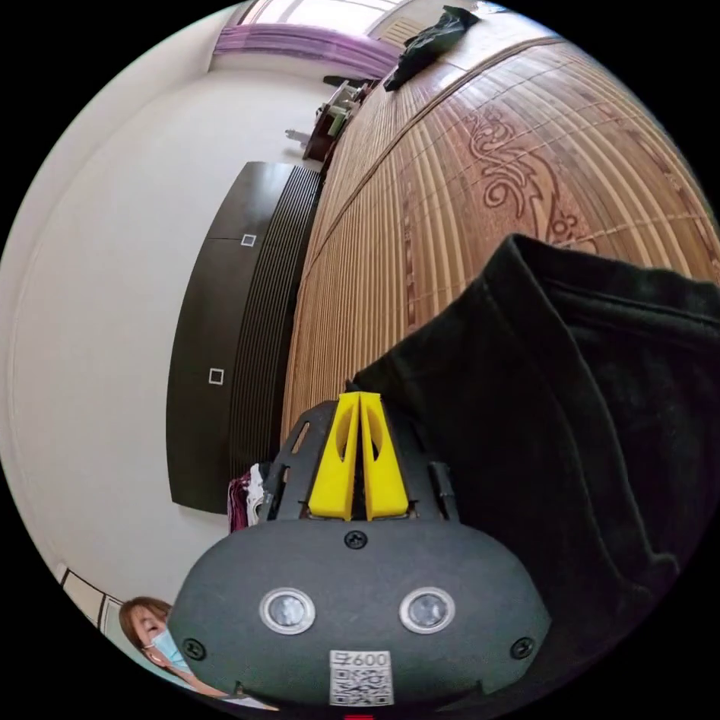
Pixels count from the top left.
- What depth does the camera see pixel x=201, y=499 at?
- about 1.23 m
- If you measured straight from pixel x=369, y=196 to pixel x=182, y=502 with a ruler, what would you get?
- about 2.28 m
- Which is the more faraway one, pixel x=369, y=196 or pixel x=204, y=236?
- pixel x=204, y=236
- If I'm looking through this camera, how far away is pixel x=254, y=388?
- about 1.49 m
- Pixel x=182, y=502 closer than pixel x=364, y=220?
- no
